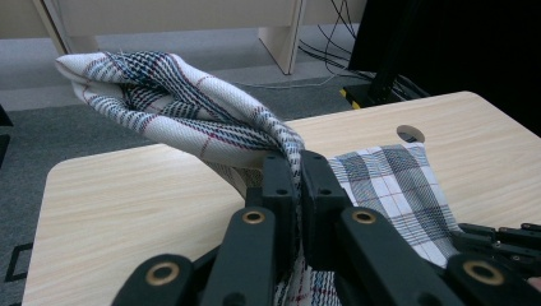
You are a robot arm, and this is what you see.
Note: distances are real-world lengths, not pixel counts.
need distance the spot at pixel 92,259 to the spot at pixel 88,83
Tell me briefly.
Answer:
I get 9.4 inches.
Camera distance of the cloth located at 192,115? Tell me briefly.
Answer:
5.5 inches from the camera.
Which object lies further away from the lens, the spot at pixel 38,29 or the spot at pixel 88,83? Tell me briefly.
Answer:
Looks like the spot at pixel 38,29.
